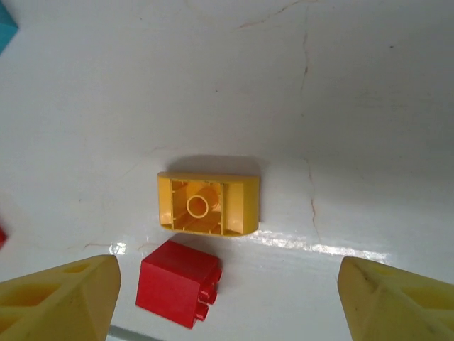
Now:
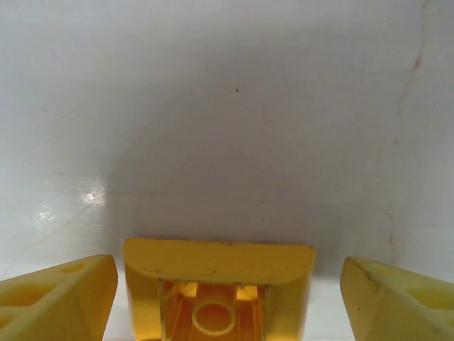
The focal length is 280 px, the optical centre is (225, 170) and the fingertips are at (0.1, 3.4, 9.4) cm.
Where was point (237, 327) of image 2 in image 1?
[209, 213]
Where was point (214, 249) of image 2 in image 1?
[203, 173]
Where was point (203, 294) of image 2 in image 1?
[193, 191]
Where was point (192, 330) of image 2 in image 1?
[186, 214]
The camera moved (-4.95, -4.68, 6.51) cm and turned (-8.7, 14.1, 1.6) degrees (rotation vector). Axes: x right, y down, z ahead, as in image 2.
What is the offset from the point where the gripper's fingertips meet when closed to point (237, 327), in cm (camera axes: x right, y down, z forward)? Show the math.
Match in image 1: (209, 213)
Lens distortion: small
Corrected for the turn = (209, 213) rotated by (8.7, -14.1, -1.6) degrees = (139, 172)
Disparity in y = 172 - 327 = -155 px
Pixels from centre = 172 - 170 = 2 px
Depth = (focal length × move down - pixels from centre × move ahead) / disparity = (280 × (-4.68) - 2 × 6.51) / (-155) = (-1310.4 - 13.02) / (-155) = -1323.42 / (-155) = 8.5 cm
Right of the camera = (x - centre x) × depth / focal length = (237 - 225) × 8.5 / 280 = 0.4 cm
Down from the camera = (y - centre y) × depth / focal length = (327 - 170) × 8.5 / 280 = 4.8 cm
Offset = (right, down, depth) - fingertips = (0.4, 4.8, 8.5) - (0.1, 3.4, 9.4) = (0.3, 1.4, -0.9) cm
Between the fingers? yes
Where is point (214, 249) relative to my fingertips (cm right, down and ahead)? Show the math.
Match in image 1: (203, 173)
Lens distortion: small
Corrected for the turn = (203, 173) rotated by (8.7, -14.1, -1.6) degrees = (130, 131)
Disparity in y = 131 - 249 = -118 px
Pixels from centre = 131 - 170 = -39 px
Depth = (focal length × move down - pixels from centre × move ahead) / disparity = (280 × (-4.68) - (-39) × 6.51) / (-118) = (-1310.4 - (-253.89)) / (-118) = -1056.51 / (-118) = 9.0 cm
Right of the camera = (x - centre x) × depth / focal length = (214 - 225) × 9.0 / 280 = -0.4 cm
Down from the camera = (y - centre y) × depth / focal length = (249 - 170) × 9.0 / 280 = 2.5 cm
Offset = (right, down, depth) - fingertips = (-0.4, 2.5, 9.0) - (0.1, 3.4, 9.4) = (-0.5, -0.9, -0.4) cm
Between the fingers? yes
